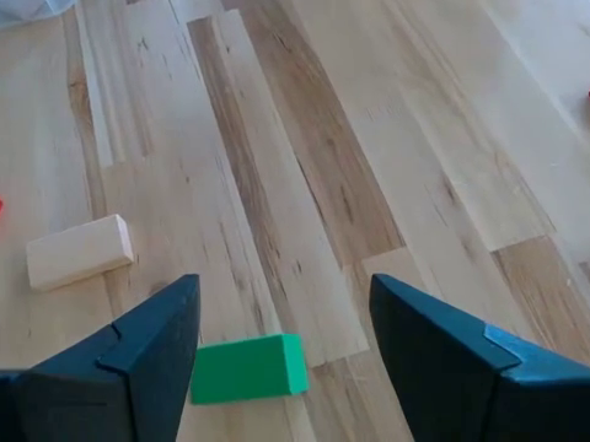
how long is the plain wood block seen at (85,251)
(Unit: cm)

approx. 6.3 centimeters

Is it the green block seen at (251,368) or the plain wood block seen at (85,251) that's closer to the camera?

the green block

